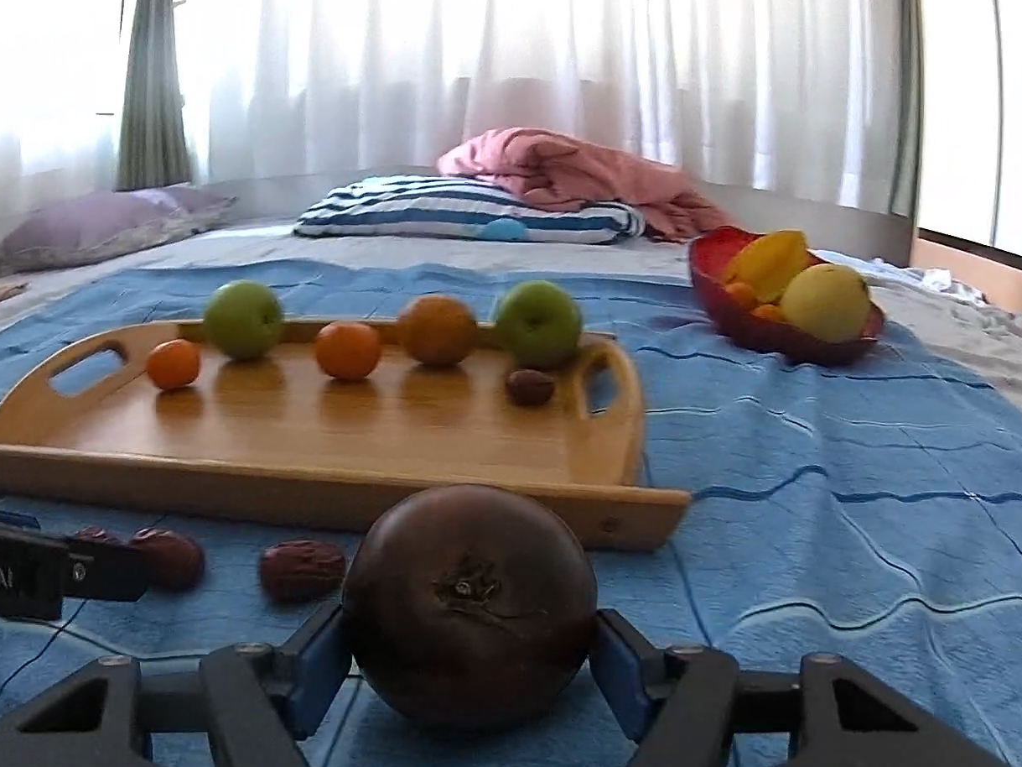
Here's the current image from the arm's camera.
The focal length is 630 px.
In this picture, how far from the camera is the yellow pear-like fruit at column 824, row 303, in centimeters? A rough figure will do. ~47 centimeters
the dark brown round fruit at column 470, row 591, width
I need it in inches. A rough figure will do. ~2 inches
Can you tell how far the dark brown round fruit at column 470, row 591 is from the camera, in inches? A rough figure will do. ~5 inches
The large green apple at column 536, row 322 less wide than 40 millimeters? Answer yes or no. no
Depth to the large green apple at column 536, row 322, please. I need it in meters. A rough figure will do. ~0.39 meters
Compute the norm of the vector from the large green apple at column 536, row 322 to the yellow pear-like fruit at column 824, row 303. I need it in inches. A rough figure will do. ~11 inches
